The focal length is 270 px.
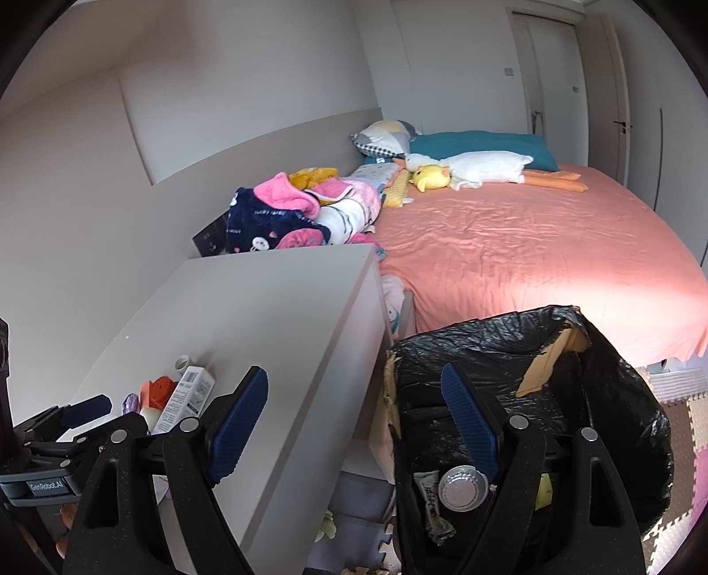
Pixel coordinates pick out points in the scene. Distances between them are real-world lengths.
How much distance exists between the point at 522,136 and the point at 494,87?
1.062 metres

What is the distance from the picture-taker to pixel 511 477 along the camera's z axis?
0.049 m

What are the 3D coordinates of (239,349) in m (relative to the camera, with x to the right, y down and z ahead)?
(-0.142, 0.064, 0.310)

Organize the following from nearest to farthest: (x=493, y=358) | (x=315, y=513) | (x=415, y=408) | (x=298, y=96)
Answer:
(x=315, y=513) < (x=493, y=358) < (x=415, y=408) < (x=298, y=96)

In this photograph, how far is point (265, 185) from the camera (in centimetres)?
64.8

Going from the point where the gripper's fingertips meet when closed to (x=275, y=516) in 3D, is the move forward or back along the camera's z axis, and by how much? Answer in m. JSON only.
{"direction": "forward", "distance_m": 0.048}

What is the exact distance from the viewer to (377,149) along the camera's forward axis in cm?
164.0

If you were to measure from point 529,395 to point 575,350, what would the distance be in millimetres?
152

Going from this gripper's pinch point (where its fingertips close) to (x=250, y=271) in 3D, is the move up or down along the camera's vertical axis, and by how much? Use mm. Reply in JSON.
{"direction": "up", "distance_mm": 83}

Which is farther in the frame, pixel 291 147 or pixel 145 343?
pixel 291 147

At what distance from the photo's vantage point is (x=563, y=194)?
1.062 metres

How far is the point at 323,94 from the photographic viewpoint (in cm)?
123.7

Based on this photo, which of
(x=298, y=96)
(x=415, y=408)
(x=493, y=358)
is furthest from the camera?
(x=298, y=96)

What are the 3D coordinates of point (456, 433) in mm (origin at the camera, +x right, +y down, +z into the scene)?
(179, 240, 414)

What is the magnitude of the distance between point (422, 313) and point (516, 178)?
1091 millimetres

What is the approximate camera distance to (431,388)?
16.37 inches

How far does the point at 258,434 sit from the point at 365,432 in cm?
35.7

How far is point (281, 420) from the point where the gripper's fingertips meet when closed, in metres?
0.140

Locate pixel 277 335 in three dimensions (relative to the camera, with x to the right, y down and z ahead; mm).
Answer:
(-93, 44, 315)

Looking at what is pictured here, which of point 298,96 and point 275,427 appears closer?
point 275,427

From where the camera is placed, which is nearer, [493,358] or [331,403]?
[331,403]

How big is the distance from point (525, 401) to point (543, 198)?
1.118 m

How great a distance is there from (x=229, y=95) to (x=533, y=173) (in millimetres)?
1588

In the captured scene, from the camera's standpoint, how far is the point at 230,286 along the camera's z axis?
43.6 centimetres

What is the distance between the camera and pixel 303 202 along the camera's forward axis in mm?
642

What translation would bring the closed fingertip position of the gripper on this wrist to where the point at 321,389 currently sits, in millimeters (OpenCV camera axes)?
(-35, 57, 138)

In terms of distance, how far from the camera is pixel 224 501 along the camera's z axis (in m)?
0.164
